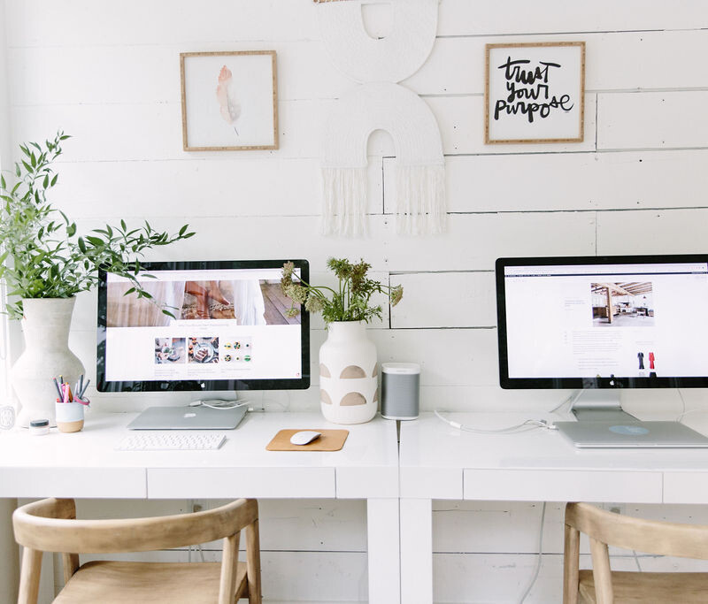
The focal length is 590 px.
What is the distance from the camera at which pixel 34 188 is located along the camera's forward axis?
1831mm

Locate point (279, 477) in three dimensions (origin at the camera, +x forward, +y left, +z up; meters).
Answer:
(1.33, 0.17, -0.40)

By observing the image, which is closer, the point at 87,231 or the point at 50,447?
the point at 50,447

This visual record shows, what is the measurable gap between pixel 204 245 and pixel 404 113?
0.72 m

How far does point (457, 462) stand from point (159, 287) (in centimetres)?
96

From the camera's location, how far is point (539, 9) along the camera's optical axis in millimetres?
1740

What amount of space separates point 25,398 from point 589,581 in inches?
60.2

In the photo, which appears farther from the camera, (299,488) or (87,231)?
(87,231)

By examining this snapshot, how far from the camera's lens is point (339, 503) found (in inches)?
72.5

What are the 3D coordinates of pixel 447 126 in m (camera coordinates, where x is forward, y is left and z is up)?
(1.77, -0.28, 0.52)

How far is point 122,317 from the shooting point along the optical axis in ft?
5.59

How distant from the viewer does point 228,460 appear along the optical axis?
1.37 meters

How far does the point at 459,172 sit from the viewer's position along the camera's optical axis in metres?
1.78

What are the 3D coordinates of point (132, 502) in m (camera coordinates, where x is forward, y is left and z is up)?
(1.86, 0.69, -0.63)

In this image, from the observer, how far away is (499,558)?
5.99 feet

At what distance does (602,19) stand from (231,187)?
120 cm

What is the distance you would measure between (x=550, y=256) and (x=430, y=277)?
0.35 meters

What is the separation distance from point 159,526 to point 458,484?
637mm

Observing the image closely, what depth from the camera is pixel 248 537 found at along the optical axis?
1.35m

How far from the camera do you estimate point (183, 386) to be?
168cm
